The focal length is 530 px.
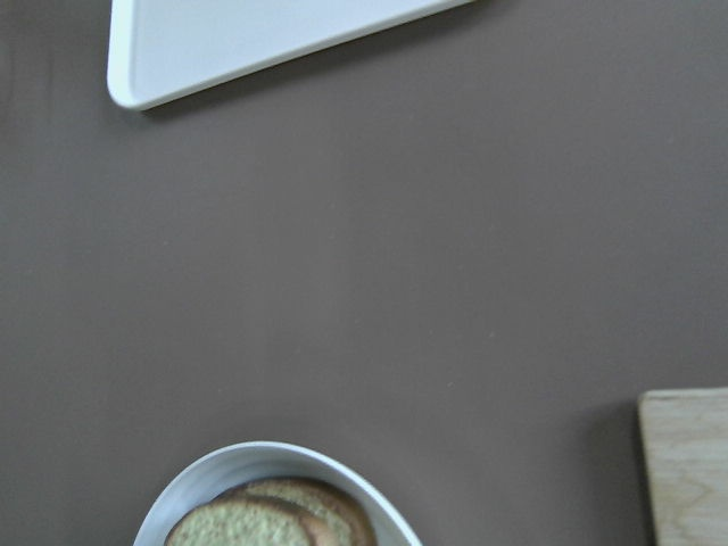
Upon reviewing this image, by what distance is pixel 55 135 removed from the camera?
43.7cm

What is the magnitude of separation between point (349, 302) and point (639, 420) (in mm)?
147

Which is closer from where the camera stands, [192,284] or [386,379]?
[386,379]

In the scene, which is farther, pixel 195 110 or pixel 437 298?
pixel 195 110

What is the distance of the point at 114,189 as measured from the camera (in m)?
0.39

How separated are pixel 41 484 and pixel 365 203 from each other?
0.32 m

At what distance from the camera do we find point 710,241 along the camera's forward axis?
0.21 metres

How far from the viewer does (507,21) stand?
269 mm

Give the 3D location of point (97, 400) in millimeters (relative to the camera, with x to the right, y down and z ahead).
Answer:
(-188, 91, 368)

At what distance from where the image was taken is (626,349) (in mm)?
223

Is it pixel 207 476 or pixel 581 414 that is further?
pixel 207 476

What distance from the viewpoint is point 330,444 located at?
0.28m

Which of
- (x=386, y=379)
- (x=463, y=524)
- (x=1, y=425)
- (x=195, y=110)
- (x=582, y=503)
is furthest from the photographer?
(x=1, y=425)

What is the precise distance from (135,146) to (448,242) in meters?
0.26

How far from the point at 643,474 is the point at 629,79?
0.565 feet

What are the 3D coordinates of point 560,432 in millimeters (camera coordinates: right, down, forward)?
(85, 71, 230)

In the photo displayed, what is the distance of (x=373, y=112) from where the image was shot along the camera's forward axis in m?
0.30

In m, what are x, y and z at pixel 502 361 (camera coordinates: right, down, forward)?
(0.064, 0.042, 0.246)

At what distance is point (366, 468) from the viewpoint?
10.55 inches

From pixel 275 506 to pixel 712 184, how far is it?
9.30 inches

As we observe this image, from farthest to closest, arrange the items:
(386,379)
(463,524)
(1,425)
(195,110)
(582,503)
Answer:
(1,425) > (195,110) > (386,379) > (463,524) > (582,503)

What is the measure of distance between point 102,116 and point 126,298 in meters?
0.15

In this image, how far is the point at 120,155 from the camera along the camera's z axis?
1.294ft
